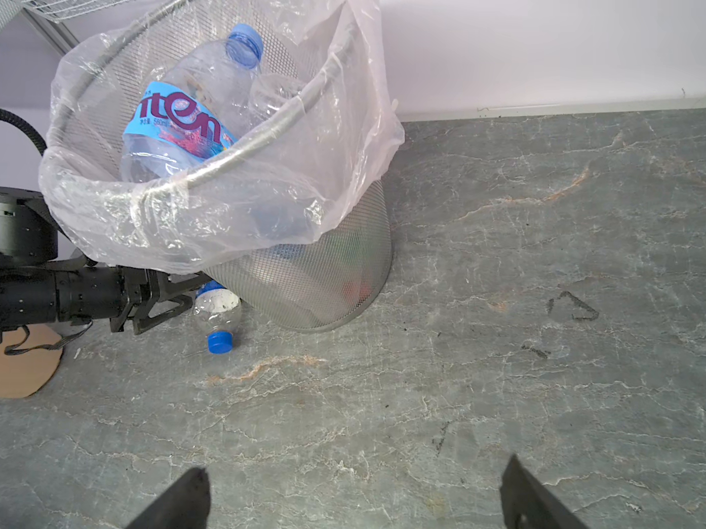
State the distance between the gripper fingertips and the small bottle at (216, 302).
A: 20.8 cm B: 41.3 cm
B: 41.3 cm
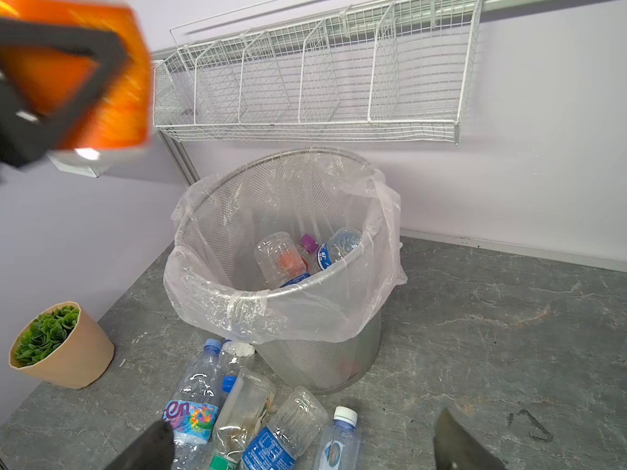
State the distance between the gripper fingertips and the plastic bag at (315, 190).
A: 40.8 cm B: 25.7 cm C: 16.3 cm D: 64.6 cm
A: 40.8 cm
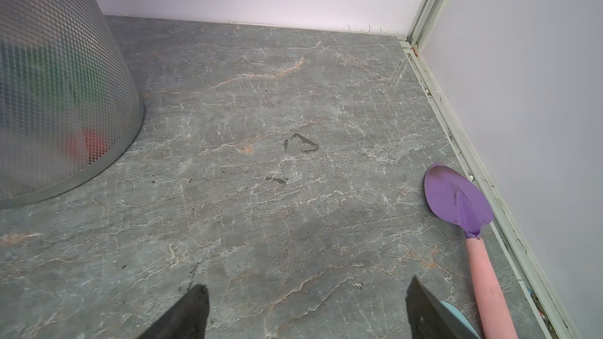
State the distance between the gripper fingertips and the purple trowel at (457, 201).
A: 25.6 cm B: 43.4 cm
A: 25.6 cm
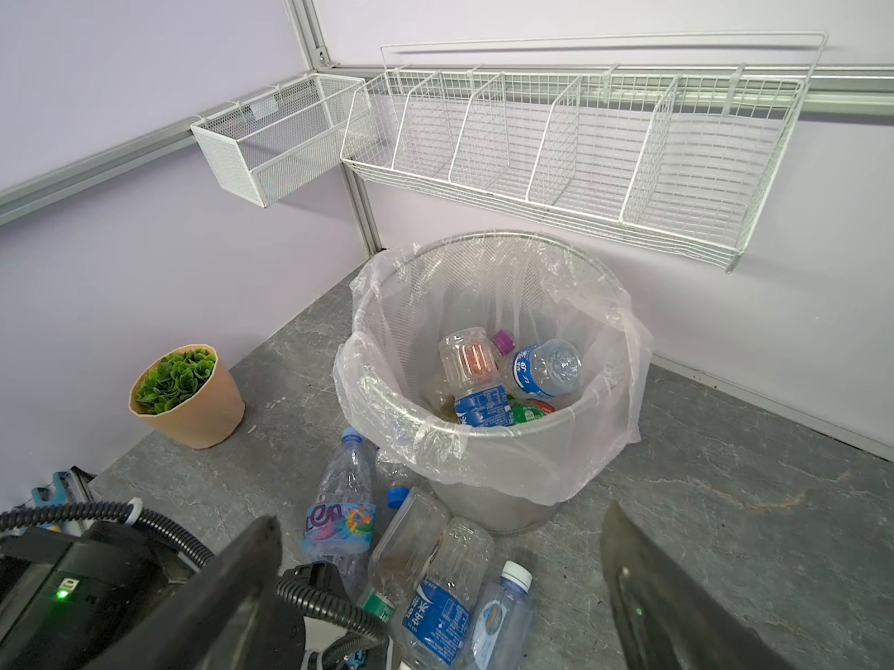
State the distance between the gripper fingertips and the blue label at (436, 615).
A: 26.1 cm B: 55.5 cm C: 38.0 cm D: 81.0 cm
C: 38.0 cm
